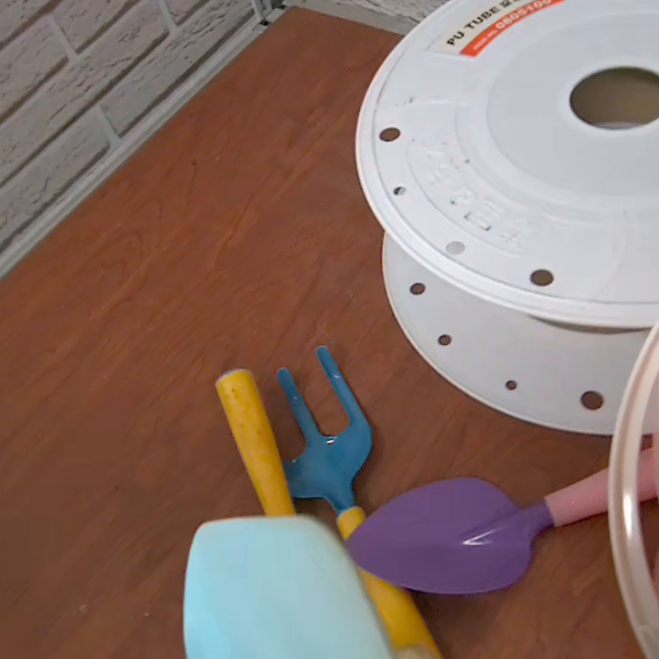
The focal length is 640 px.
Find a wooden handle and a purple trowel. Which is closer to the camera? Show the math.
Wooden handle: pixel (241, 399), depth ≈ 39.9 cm
Purple trowel: pixel (449, 541), depth ≈ 35.9 cm
Compare the depths: 35.9 < 39.9
Closer: purple trowel
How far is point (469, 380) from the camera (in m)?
0.408
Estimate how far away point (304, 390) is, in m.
0.438
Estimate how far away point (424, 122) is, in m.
0.389
